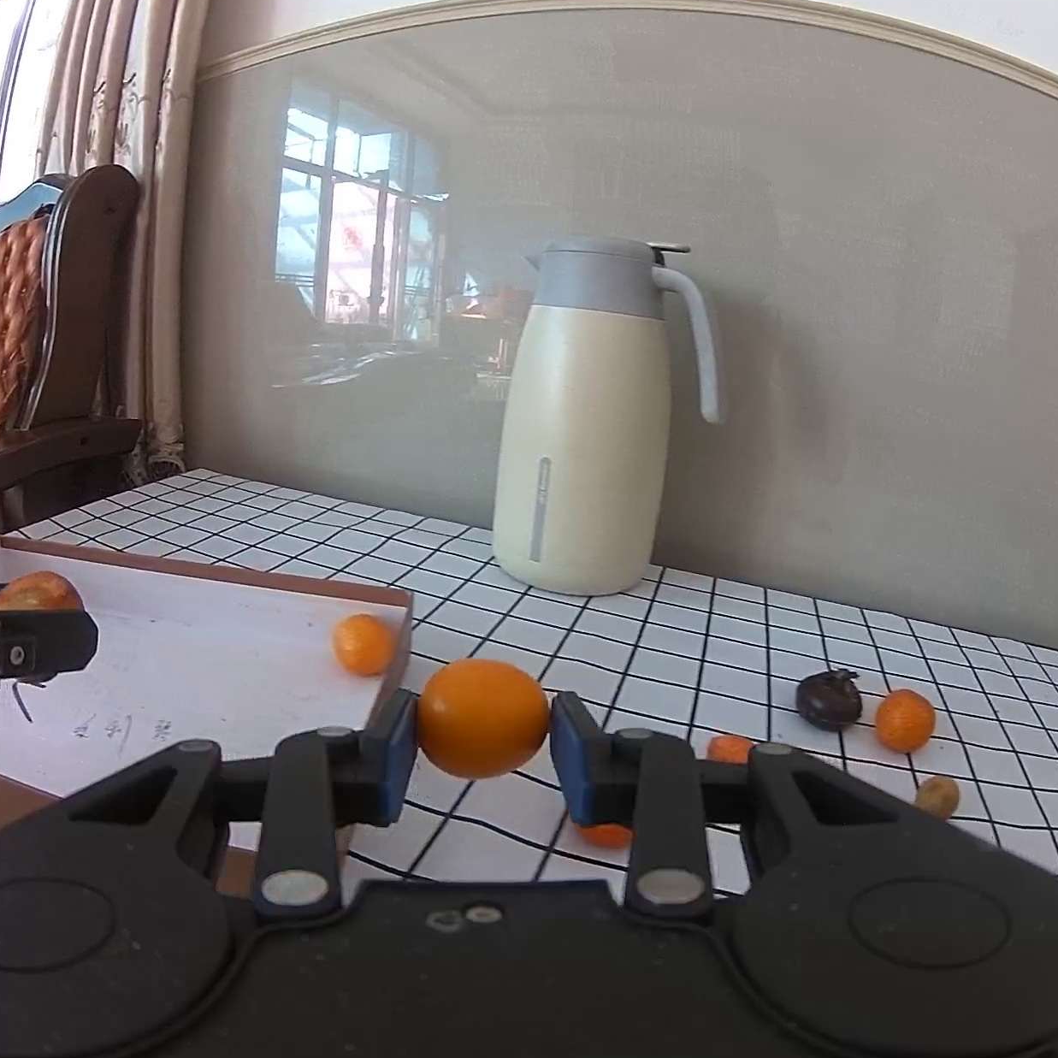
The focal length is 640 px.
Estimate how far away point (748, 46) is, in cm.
41.5
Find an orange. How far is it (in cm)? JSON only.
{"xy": [483, 713], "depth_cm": 13.3}
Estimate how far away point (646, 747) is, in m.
0.094
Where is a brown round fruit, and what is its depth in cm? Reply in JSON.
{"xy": [41, 589], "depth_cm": 16.6}
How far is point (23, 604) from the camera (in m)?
0.159
